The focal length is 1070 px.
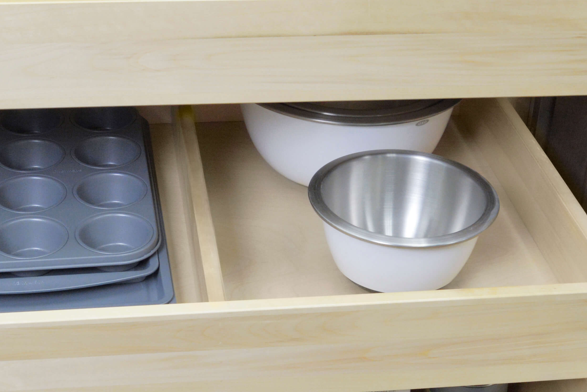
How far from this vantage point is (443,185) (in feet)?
4.12

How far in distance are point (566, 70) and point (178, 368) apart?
51 centimetres

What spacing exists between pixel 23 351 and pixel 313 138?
17.4 inches

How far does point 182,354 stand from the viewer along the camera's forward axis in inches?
41.6

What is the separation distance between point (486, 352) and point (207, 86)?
40 cm

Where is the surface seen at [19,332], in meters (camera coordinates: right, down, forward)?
(-0.26, 0.13, 1.01)

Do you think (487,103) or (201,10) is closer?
(201,10)

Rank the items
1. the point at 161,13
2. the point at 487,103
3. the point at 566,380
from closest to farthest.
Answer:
1. the point at 161,13
2. the point at 566,380
3. the point at 487,103

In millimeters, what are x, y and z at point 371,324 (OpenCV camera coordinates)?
(78, 129, 1072)

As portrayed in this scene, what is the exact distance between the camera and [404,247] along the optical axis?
3.56 feet

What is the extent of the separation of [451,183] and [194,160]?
1.00ft

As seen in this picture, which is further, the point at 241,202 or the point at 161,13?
the point at 241,202

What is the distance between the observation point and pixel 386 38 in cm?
108

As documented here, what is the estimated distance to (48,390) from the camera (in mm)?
1059

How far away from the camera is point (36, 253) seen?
114cm

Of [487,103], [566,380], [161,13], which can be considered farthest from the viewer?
[487,103]

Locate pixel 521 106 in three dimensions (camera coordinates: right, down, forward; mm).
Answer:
(311, -122, 1473)

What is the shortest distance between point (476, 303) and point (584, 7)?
32 cm

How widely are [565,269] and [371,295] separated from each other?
27cm

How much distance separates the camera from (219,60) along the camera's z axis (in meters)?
1.06

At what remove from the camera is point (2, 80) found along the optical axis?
103 cm

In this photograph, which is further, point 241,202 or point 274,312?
point 241,202

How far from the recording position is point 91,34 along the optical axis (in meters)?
1.02
